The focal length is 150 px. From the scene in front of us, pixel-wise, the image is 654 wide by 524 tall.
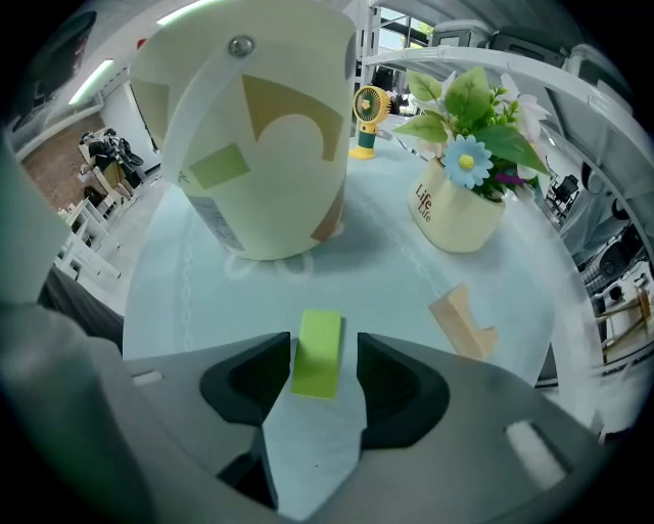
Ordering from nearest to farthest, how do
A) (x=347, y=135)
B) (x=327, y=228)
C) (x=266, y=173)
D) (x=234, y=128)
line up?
1. (x=234, y=128)
2. (x=266, y=173)
3. (x=347, y=135)
4. (x=327, y=228)

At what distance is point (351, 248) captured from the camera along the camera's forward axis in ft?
0.540

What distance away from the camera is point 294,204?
110mm

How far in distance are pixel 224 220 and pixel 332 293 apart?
0.362 ft

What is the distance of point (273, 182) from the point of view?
8.9cm

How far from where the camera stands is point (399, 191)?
9.03 inches

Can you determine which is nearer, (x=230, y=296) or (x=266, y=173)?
(x=266, y=173)

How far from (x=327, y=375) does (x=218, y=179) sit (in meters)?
0.147

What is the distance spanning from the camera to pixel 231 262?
0.501ft

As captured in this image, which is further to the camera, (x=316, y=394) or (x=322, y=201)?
(x=322, y=201)

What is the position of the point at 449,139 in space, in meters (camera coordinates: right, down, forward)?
(0.110, -0.106, 0.094)

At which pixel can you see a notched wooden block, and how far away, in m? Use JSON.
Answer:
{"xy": [463, 321], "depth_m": 0.091}

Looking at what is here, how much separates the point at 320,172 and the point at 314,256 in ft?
0.272

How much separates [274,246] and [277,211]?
0.127ft

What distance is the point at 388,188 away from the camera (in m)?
0.233

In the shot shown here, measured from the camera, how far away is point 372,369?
76 mm

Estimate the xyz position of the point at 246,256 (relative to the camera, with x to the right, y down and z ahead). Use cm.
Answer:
(-8.2, -0.1, 14.8)

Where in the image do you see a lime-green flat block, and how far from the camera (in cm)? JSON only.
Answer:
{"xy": [317, 352], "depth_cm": 10.1}

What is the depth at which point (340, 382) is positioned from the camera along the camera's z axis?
9.6cm
